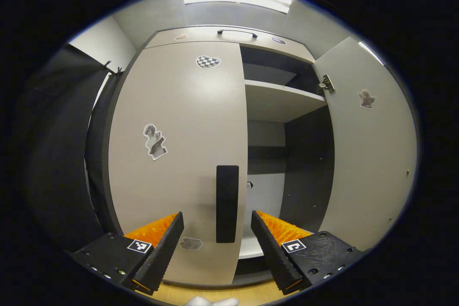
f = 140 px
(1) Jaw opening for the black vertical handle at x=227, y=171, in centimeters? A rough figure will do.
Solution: Around 3 cm across.
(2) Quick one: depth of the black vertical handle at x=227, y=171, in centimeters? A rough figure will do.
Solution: 18 cm from the camera.
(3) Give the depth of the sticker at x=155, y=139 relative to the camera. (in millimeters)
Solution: The camera is 200 mm from the sticker at x=155, y=139.
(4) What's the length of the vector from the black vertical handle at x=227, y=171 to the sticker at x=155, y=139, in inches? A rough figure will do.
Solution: Best guess: 5 in.
